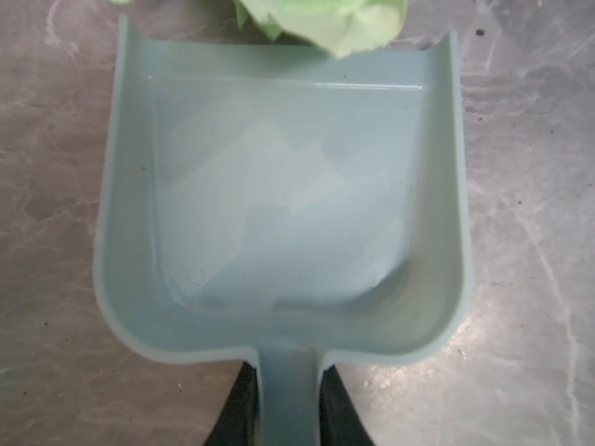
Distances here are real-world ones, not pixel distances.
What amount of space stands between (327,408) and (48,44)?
18.9cm

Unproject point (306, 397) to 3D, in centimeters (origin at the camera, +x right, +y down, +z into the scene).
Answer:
(0.3, 4.8, 7.5)

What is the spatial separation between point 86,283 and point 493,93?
0.195 m

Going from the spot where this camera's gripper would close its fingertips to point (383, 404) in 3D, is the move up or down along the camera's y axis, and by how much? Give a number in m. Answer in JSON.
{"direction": "down", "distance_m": 0.020}

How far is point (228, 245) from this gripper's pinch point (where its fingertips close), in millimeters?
47

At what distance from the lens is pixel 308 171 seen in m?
0.103

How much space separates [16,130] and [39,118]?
0.042ft

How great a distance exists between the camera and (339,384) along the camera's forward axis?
3.23 inches

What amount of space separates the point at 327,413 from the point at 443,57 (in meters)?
0.130

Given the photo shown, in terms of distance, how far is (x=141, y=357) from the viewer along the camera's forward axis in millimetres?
108

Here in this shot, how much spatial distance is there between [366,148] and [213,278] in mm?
80

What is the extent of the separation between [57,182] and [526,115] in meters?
0.210

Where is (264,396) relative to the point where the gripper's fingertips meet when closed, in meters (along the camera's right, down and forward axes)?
(-0.005, -0.001, -0.020)

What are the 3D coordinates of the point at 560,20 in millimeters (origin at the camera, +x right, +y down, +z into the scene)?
(113, -82, 110)

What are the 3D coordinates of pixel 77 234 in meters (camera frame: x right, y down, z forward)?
(-0.101, 0.005, 0.110)

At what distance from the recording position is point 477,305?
0.349 ft

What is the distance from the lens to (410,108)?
10.7 cm

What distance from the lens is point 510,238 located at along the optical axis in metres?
0.107

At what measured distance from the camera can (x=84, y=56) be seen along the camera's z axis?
0.374 feet

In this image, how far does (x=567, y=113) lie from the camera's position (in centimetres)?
10.9

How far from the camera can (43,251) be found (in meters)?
0.110

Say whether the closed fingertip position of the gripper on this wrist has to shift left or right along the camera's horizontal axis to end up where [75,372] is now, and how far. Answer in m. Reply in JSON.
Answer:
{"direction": "left", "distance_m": 0.093}
